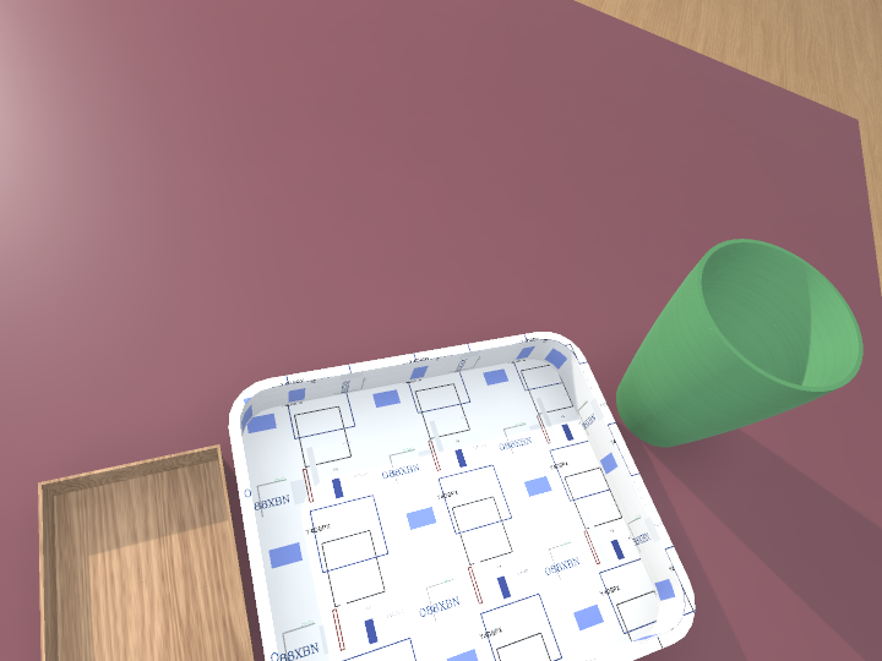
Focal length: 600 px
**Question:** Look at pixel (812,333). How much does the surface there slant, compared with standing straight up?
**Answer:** 6°.

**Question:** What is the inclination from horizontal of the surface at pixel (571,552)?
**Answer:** 0°.

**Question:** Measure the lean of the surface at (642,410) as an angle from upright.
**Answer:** 11°.

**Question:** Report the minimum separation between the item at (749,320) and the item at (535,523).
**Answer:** 23 mm.

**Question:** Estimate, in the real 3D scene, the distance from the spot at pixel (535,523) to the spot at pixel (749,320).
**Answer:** 193 mm.

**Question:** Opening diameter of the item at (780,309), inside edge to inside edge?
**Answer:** 94 mm.

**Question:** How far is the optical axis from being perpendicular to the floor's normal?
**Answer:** 56°.

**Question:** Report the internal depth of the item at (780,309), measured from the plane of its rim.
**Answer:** 130 mm.

